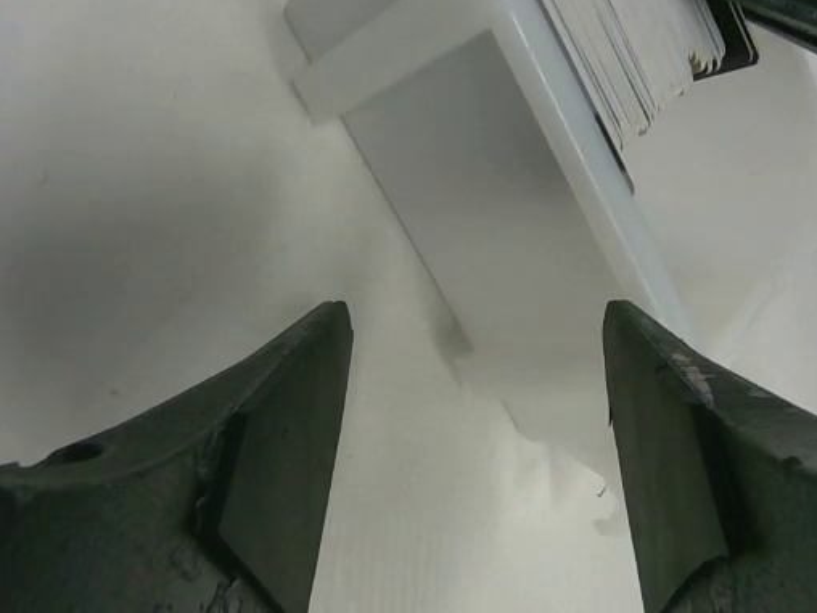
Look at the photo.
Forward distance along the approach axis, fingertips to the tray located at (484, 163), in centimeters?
3.2

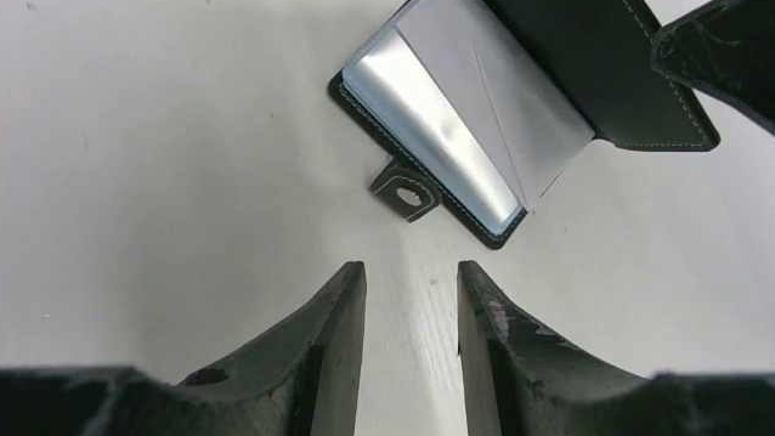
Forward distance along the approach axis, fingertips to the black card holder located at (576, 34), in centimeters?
8.3

